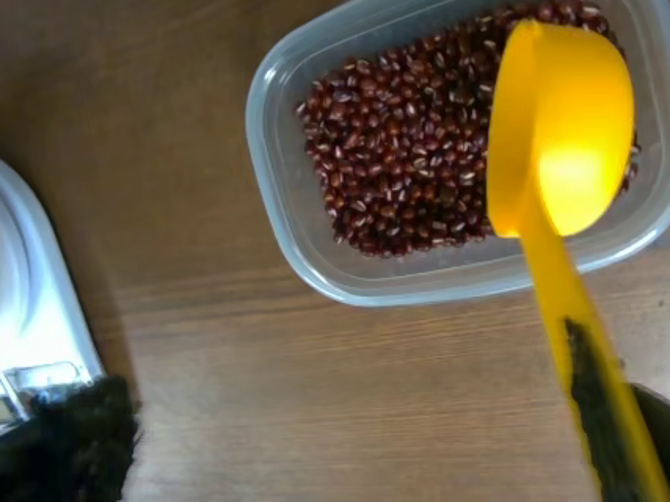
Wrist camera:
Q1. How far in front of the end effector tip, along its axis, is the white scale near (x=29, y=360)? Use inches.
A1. around 7.9 in

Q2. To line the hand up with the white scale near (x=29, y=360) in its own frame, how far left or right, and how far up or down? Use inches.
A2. left by 9.4 in, then down by 6.3 in

